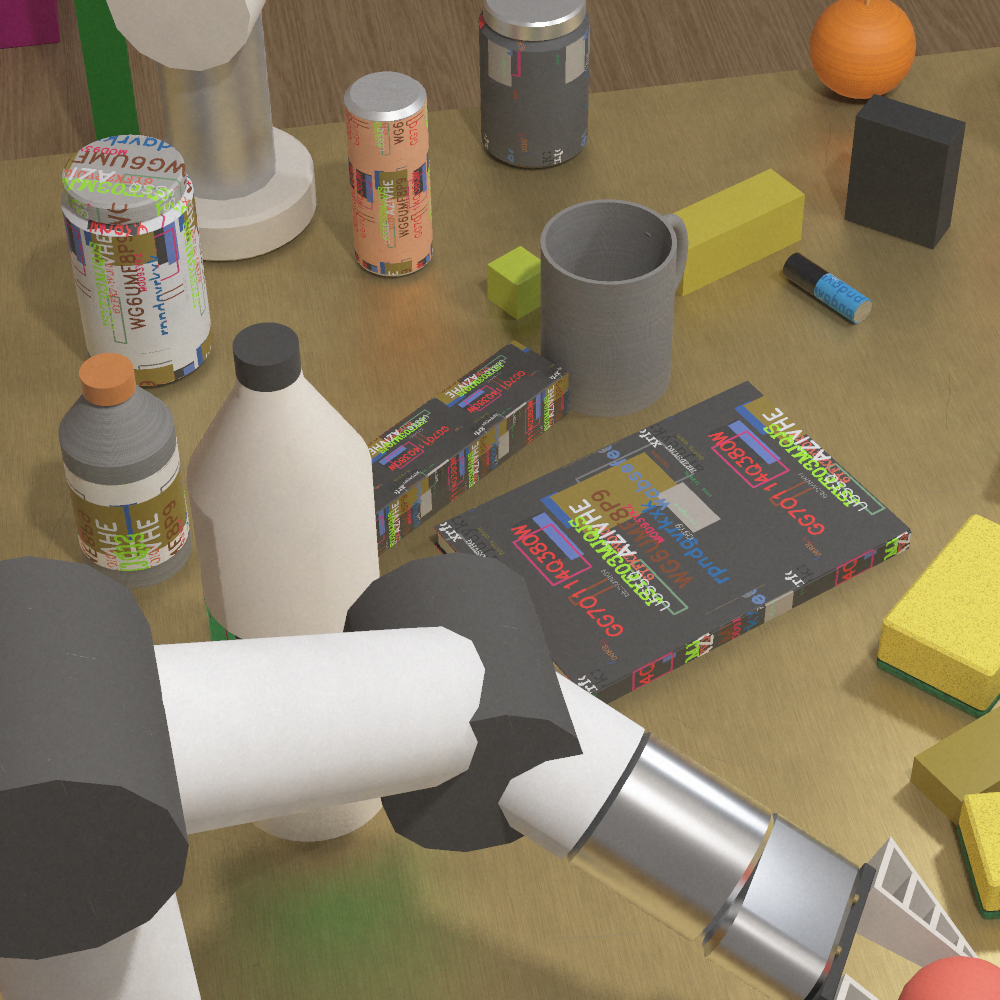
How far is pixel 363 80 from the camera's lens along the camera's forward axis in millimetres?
1523

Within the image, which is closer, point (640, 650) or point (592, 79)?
point (640, 650)

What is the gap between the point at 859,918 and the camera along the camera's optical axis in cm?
98.2

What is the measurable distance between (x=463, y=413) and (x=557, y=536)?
104 millimetres

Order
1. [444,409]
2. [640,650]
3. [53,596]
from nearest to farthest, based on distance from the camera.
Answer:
[53,596], [640,650], [444,409]

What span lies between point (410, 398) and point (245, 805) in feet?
2.391

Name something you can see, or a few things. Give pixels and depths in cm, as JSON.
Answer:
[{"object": "box", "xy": [462, 437], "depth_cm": 142.6}, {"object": "block", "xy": [739, 227], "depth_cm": 156.6}]

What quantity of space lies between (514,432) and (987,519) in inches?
11.46

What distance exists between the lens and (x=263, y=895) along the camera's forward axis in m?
1.232

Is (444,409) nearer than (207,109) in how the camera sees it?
Yes

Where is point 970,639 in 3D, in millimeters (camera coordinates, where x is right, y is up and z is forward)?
(259, -77, 1300)

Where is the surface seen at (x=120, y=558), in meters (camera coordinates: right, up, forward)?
(-0.220, -0.034, 1.372)

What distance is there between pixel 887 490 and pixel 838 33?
1.342ft

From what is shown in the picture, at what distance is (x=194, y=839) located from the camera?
125.9 centimetres

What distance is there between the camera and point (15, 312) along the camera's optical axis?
5.153ft

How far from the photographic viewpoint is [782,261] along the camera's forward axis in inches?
62.92

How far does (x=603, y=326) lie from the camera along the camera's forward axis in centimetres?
143.8

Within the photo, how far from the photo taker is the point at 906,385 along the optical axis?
1.508 m
